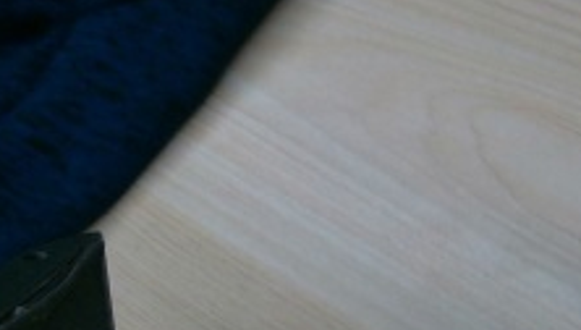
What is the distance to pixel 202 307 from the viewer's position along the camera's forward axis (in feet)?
0.480

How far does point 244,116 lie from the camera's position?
0.175 metres

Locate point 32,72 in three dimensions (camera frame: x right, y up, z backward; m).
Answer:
(-0.075, 0.027, -0.175)

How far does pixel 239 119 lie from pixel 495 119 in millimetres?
76

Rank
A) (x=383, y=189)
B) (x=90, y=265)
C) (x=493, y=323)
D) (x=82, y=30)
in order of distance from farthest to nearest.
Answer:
(x=82, y=30), (x=383, y=189), (x=493, y=323), (x=90, y=265)

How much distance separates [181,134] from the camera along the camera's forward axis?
0.175 meters

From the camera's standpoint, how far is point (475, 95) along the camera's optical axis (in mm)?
167

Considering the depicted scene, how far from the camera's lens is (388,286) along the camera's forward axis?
142 millimetres

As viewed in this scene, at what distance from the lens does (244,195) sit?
0.162 metres

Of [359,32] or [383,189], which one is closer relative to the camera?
[383,189]

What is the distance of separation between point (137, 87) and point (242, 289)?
2.61 inches

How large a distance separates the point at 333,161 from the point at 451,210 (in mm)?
36

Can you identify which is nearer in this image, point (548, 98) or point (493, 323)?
point (493, 323)

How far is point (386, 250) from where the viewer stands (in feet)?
0.483

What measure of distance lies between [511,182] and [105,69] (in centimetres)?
12.0

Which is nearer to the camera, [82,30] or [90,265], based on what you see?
[90,265]

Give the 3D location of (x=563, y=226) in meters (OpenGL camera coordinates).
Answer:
(0.072, -0.016, -0.144)

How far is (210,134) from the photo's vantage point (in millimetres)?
174

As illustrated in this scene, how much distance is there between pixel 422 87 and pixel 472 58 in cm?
1.9

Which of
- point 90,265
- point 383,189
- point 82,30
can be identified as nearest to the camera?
point 90,265

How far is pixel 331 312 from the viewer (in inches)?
5.55

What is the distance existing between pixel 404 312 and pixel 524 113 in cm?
6.9

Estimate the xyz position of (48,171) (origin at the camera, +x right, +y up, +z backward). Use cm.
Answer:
(-6.6, -0.2, -16.1)
